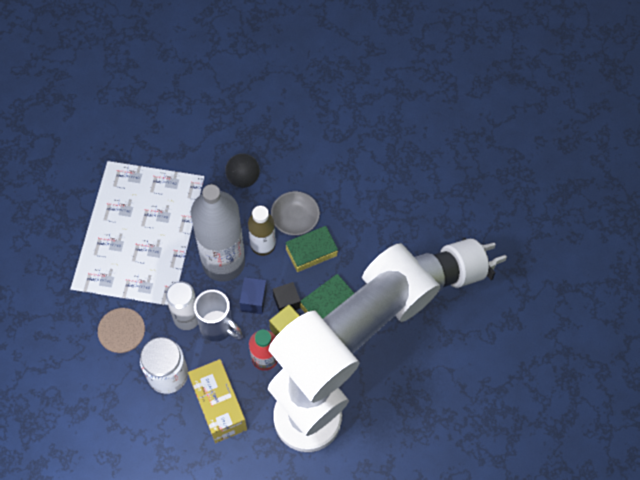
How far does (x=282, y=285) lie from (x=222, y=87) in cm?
50.9

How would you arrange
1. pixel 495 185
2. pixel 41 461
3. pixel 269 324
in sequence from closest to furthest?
1. pixel 41 461
2. pixel 269 324
3. pixel 495 185

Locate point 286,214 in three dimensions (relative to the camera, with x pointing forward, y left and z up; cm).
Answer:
(205.3, 7.0, 5.3)

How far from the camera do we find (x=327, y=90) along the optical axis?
2185mm

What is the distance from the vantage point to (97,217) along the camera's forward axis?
204.7 centimetres

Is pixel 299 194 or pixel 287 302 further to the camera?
pixel 299 194

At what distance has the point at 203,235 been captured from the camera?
1801mm

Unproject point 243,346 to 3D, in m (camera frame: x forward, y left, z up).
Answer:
(1.938, 0.150, -0.209)

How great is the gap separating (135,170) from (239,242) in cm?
35.3

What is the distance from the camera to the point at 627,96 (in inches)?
86.34

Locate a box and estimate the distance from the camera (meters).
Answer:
[218,401], 1.806 meters

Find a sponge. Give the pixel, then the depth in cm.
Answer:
(327,297), 194.5 cm

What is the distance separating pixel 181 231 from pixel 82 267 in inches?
8.36

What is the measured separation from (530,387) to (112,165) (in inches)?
38.47

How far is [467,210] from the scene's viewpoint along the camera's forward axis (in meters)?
2.069

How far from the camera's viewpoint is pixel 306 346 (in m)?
1.500

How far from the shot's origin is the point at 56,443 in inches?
72.95

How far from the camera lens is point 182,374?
1.851 metres
